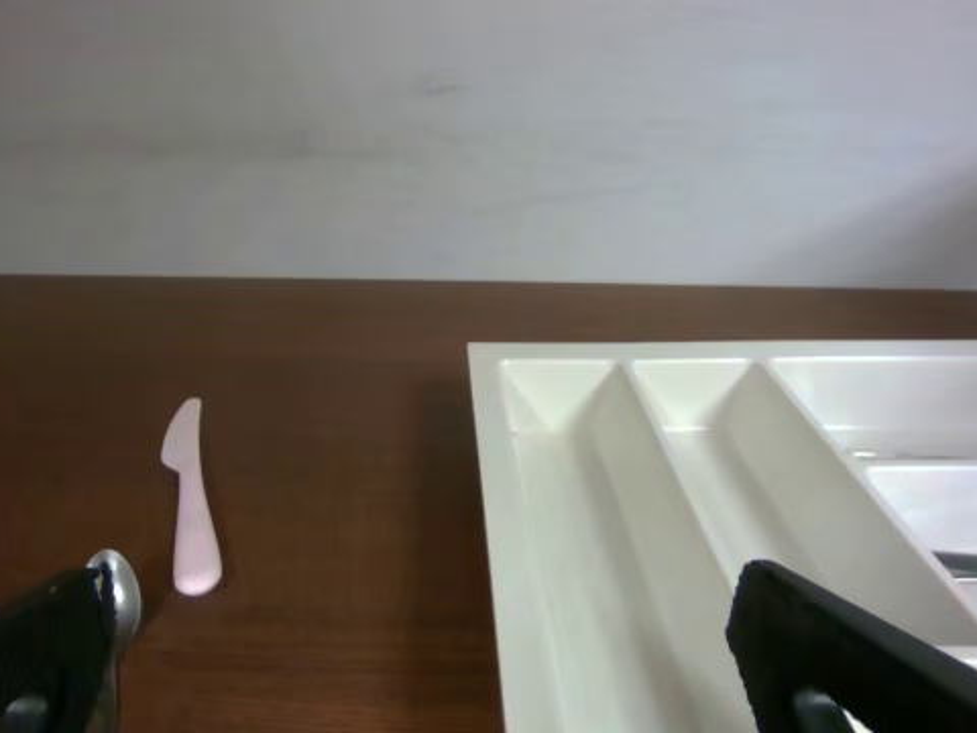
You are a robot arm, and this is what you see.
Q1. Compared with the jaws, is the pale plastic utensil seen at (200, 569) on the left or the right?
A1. left

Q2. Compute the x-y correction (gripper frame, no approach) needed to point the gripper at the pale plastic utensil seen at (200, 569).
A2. 105 mm left and 147 mm down

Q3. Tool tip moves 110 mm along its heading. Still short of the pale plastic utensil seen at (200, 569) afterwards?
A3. yep

